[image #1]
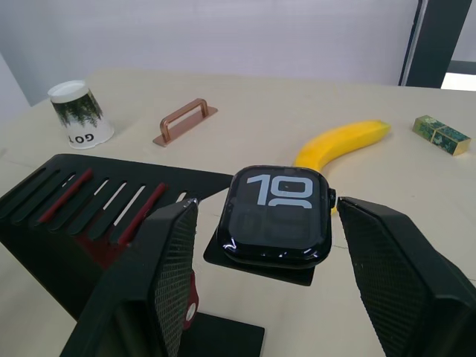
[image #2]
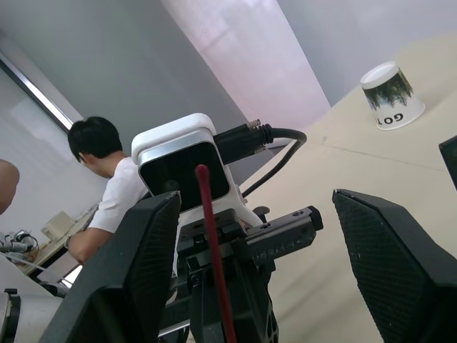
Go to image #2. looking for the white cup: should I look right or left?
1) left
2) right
2

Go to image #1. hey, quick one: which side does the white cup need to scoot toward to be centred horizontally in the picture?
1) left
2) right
2

